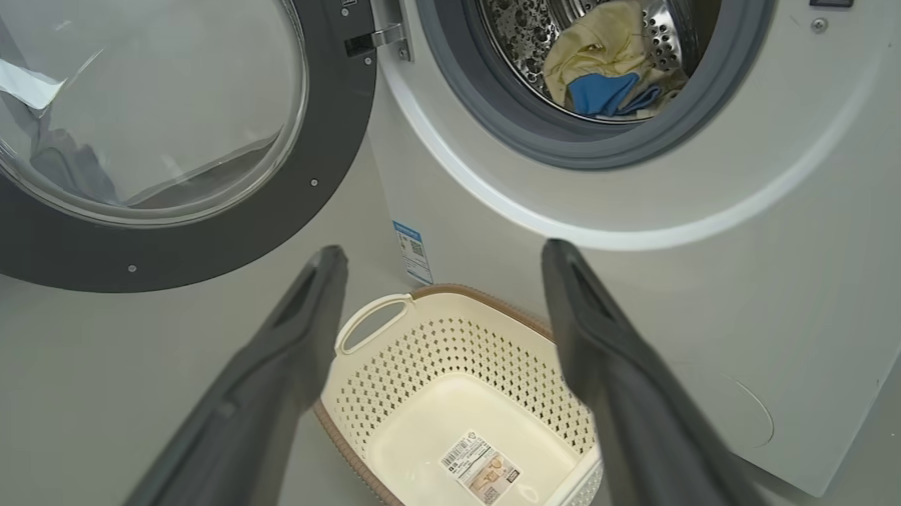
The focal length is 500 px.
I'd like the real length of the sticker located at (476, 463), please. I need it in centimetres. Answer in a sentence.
I make the sticker located at (476, 463) about 7.2 centimeters.

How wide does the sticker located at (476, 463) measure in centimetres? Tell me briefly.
Best guess: 5.0 centimeters.

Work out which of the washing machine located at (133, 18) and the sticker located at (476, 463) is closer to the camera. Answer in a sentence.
Pretty sure it's the washing machine.

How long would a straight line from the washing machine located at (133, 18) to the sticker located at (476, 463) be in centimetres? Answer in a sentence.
I get 53.3 centimeters.

